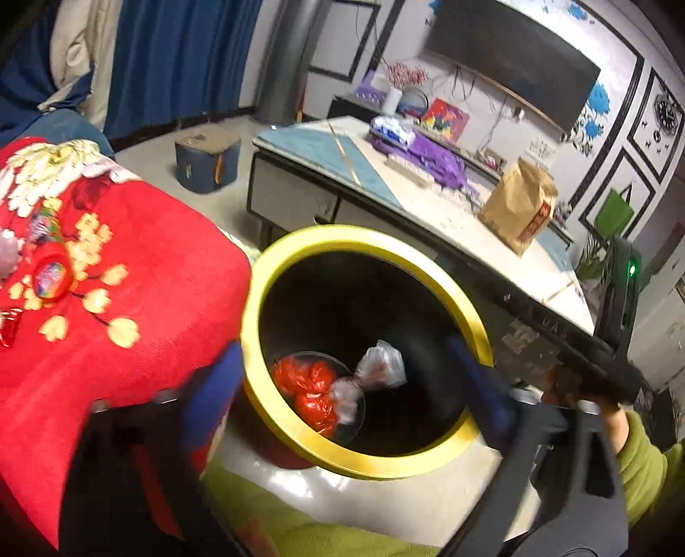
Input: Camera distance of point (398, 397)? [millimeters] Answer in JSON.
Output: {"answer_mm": 348}
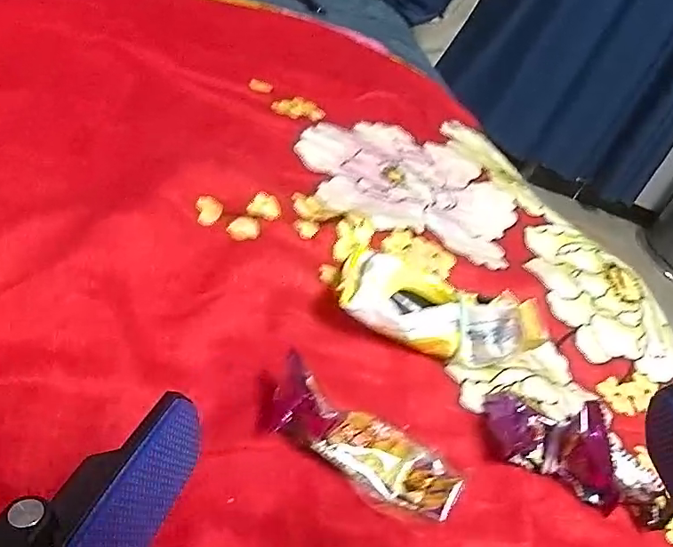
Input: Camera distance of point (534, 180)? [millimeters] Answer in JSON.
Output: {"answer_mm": 2157}
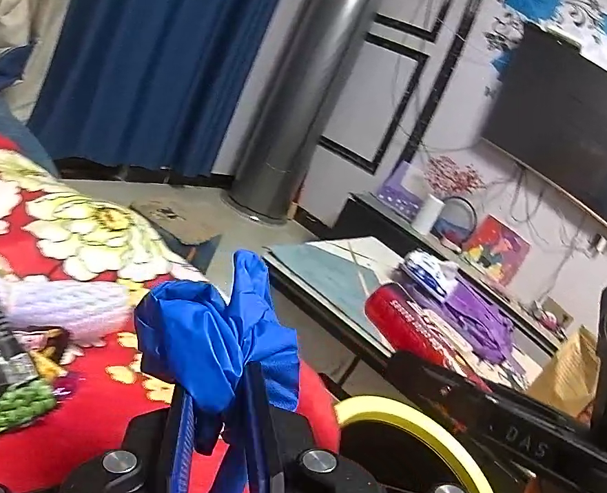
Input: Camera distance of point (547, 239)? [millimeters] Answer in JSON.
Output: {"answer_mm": 1963}
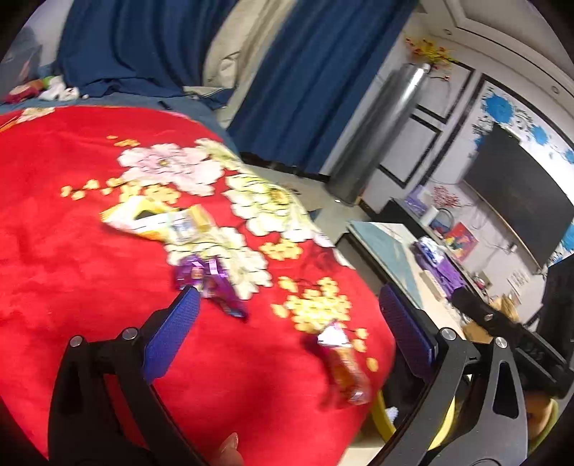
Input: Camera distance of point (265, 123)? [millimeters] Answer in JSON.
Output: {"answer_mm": 1708}
